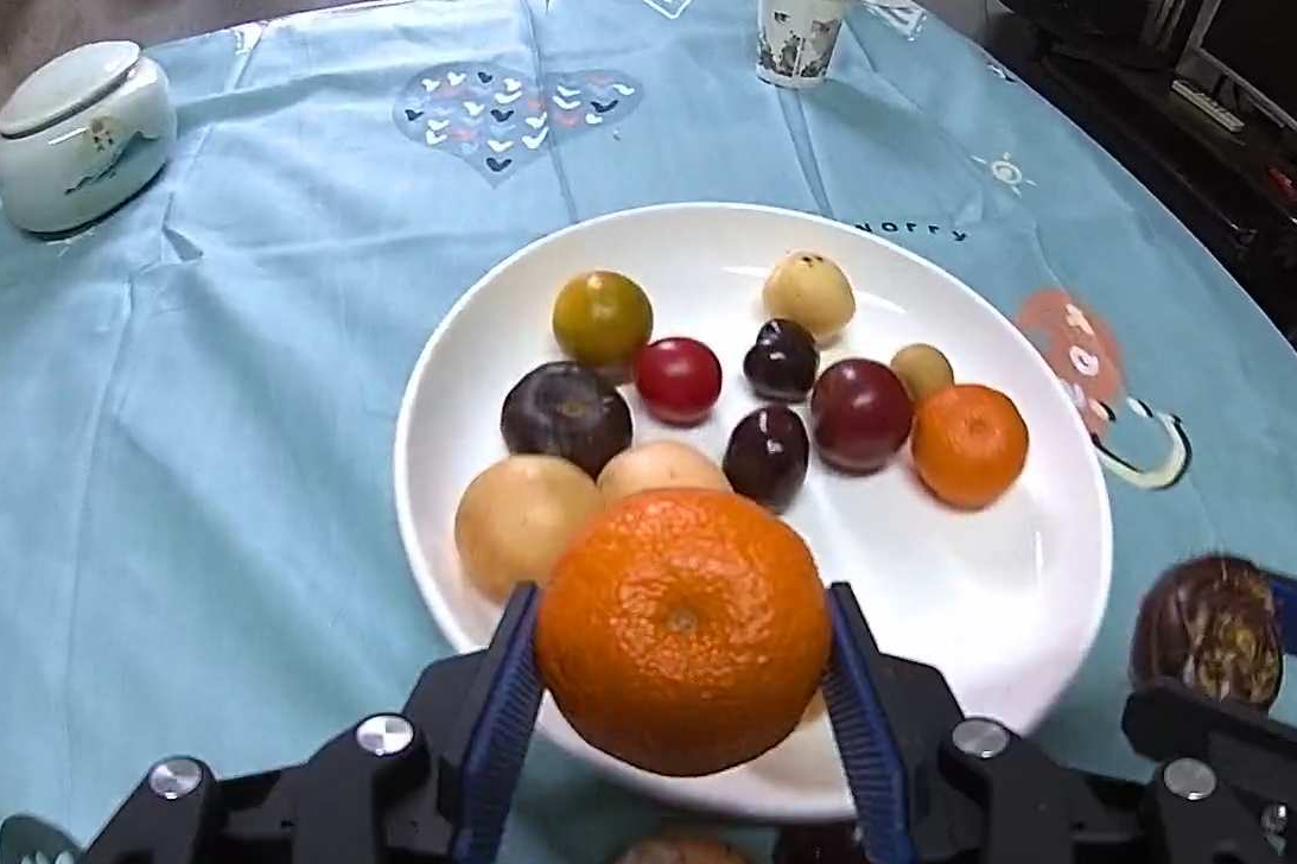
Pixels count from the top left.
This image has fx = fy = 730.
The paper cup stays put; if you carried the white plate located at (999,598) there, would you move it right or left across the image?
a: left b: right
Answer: a
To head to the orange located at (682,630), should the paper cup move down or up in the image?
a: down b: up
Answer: a
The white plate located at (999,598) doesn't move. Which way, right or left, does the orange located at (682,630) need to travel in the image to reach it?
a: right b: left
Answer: a
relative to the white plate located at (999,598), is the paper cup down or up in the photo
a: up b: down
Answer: a
